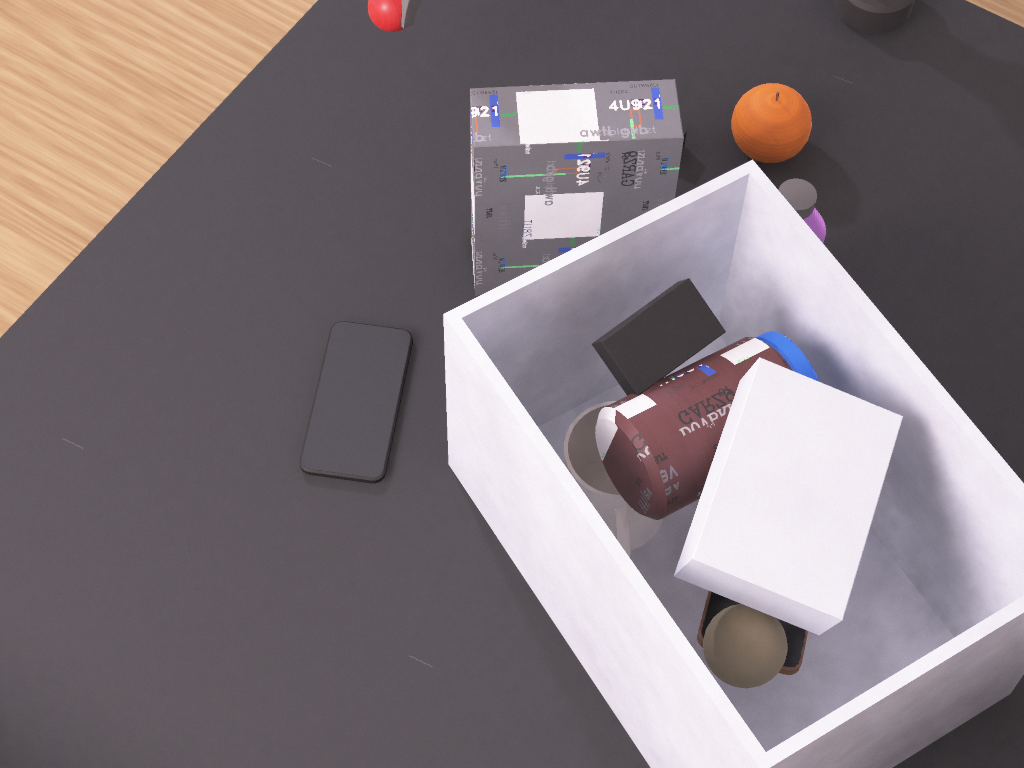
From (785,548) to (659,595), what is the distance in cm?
21.7

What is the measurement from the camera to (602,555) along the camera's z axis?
3.922 ft

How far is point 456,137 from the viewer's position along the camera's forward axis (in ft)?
5.328

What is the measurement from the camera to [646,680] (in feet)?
4.064

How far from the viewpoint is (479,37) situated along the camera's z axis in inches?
66.25

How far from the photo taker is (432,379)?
1.498m

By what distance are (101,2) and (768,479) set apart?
1584mm

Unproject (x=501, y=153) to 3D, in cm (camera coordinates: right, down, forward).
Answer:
(-0.8, -17.2, 137.5)

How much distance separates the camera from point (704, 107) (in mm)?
1645

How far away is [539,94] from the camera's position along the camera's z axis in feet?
4.565

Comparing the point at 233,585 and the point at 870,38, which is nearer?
the point at 233,585

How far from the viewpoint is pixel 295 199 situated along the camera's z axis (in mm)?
1587

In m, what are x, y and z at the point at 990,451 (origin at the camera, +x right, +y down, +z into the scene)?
(0.316, 0.045, 1.220)

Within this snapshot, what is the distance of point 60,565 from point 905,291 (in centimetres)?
72.2

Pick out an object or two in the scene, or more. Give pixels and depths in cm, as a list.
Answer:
- ball [744, 646]: 122.3 cm

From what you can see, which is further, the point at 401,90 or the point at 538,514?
the point at 401,90

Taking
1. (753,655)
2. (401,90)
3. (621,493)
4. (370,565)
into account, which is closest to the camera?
(753,655)

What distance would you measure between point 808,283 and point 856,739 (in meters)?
0.335
